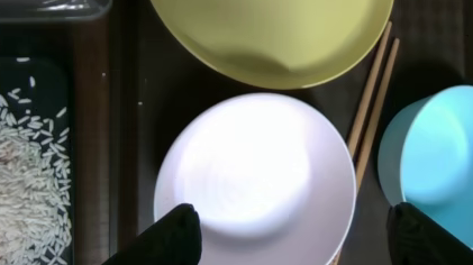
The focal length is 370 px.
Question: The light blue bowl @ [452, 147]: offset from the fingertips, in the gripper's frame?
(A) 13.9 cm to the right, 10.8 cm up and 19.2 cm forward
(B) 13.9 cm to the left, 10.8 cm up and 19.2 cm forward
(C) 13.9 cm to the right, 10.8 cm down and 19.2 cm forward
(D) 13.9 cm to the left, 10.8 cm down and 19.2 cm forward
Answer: C

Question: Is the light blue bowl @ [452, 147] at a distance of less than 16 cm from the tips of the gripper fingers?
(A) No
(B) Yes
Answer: A

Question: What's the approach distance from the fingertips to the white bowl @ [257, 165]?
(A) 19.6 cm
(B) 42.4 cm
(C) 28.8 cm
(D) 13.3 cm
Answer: D

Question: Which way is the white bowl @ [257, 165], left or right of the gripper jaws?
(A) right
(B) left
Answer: B

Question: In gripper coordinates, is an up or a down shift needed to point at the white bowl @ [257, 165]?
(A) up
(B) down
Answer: B

